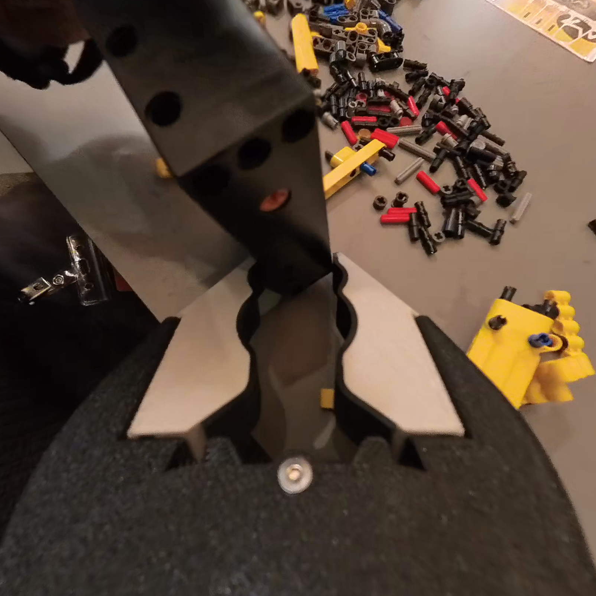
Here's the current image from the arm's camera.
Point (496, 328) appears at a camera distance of 13.0cm.
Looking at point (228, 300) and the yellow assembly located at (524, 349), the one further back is the yellow assembly located at (524, 349).
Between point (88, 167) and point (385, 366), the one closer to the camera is point (385, 366).
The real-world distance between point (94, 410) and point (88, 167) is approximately 15.6cm.
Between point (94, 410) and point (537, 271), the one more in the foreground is point (94, 410).
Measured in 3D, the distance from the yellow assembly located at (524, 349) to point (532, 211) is 10.1cm.
